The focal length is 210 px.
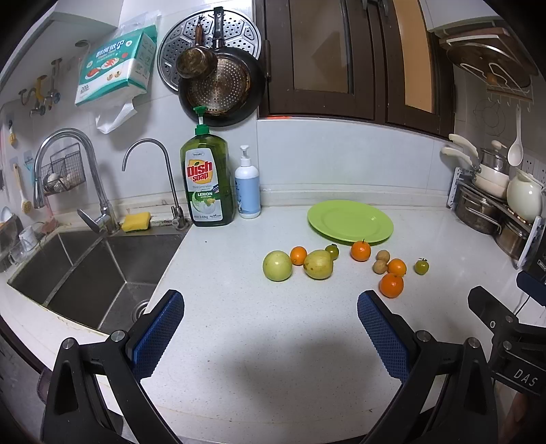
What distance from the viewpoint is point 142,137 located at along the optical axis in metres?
0.503

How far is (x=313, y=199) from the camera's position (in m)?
0.605

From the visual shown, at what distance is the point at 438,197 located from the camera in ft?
1.935

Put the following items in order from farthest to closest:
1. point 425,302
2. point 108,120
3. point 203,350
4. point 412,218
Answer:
point 412,218 → point 108,120 → point 425,302 → point 203,350

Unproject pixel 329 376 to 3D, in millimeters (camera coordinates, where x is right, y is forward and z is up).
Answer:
(70, 199, -171)

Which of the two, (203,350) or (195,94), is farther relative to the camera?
(195,94)

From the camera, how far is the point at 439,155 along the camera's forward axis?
0.526 m

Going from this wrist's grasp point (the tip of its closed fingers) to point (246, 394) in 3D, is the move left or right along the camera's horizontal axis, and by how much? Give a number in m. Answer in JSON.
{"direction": "left", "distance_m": 0.027}

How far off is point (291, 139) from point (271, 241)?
28.6 cm

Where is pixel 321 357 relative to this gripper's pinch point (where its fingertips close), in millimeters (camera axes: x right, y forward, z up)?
(64, 93, -122)

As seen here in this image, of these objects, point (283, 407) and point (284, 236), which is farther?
point (284, 236)

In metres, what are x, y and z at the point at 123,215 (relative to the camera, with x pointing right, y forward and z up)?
(-0.525, 0.616, 0.059)

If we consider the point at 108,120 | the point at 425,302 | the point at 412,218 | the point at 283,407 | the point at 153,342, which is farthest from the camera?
the point at 412,218

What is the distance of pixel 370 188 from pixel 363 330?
18.84 inches

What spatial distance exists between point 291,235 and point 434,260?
0.342 metres

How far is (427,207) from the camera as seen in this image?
1.989 ft

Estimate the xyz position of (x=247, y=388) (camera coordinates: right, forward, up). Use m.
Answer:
(-0.026, 0.190, -0.179)

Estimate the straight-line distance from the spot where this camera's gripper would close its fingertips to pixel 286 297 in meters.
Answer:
0.198

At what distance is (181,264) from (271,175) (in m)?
0.347

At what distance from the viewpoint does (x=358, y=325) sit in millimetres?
259

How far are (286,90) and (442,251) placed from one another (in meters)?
0.607

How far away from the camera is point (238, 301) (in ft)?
1.021

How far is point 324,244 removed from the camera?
0.441 metres

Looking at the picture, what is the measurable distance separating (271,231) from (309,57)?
0.543 metres

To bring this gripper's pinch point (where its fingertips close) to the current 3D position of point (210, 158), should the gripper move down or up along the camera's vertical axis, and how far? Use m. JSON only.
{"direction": "up", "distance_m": 0.196}

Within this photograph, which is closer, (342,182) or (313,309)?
(313,309)

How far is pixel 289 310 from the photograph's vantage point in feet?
0.963
